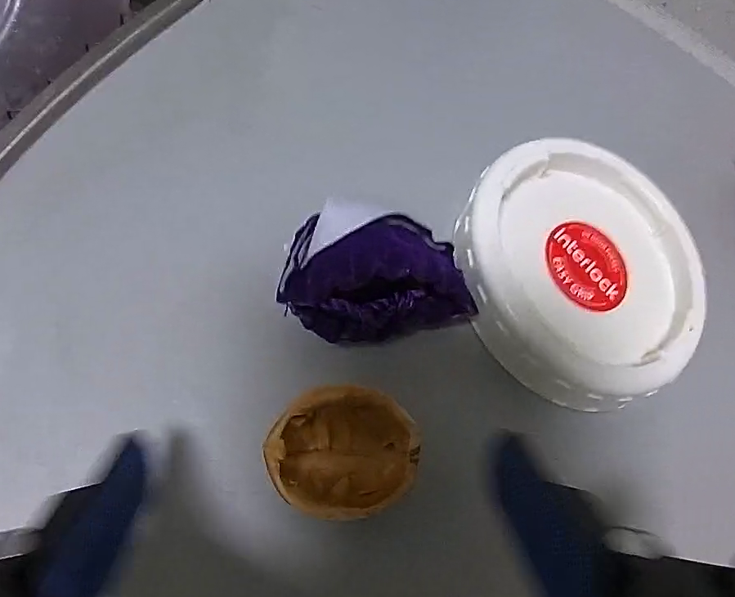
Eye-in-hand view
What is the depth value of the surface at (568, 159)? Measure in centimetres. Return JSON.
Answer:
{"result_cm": 16.7}
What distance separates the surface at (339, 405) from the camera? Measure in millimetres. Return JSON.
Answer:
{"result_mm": 125}
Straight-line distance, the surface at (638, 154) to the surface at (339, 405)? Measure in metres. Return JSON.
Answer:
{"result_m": 0.176}
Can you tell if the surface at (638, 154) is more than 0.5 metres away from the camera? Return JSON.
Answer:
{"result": false}
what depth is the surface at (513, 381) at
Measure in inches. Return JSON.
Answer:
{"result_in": 5.8}
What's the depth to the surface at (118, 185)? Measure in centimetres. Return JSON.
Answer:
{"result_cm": 15.5}
